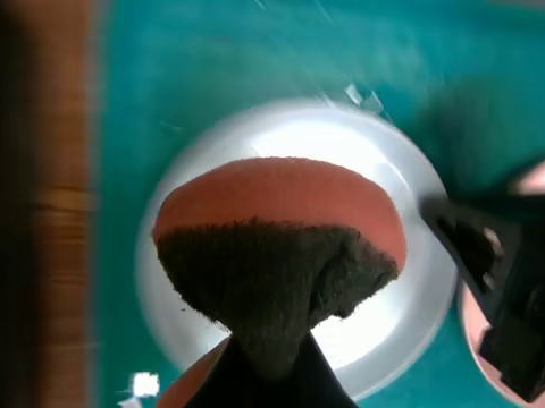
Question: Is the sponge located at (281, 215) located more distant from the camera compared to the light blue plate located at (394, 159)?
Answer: No

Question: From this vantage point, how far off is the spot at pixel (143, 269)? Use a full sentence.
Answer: The spot at pixel (143, 269) appears at a camera distance of 22.2 cm.

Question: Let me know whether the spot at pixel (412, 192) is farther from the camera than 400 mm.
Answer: No

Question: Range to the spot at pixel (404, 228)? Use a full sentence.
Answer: The camera sees the spot at pixel (404, 228) at a depth of 24.0 cm.

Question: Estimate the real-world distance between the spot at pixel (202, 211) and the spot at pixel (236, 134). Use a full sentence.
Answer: The actual distance between the spot at pixel (202, 211) and the spot at pixel (236, 134) is close to 15.4 cm.

